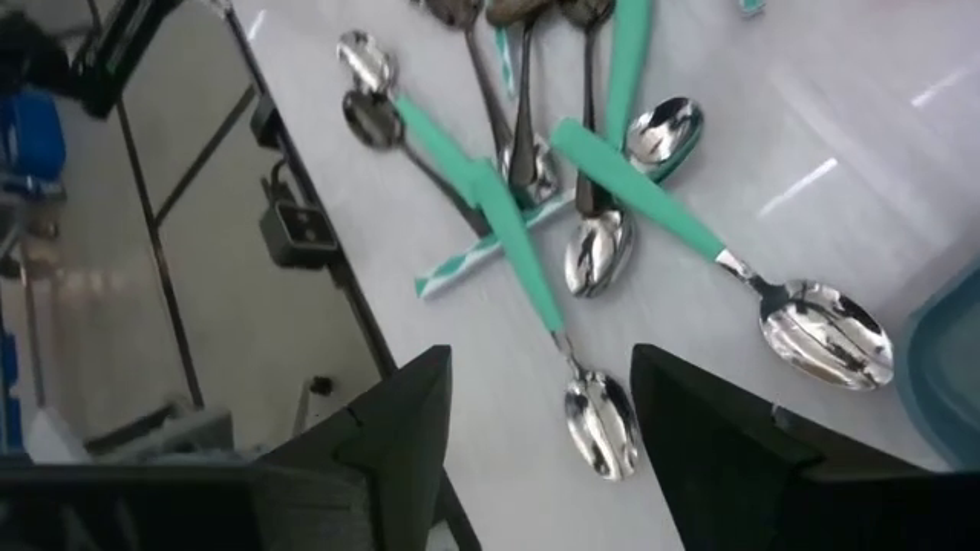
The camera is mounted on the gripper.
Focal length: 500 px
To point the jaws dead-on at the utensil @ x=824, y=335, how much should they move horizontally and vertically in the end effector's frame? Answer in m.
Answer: Shift 0.136 m right and 0.044 m down.
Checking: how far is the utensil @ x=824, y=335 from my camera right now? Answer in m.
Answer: Estimated at 0.216 m.
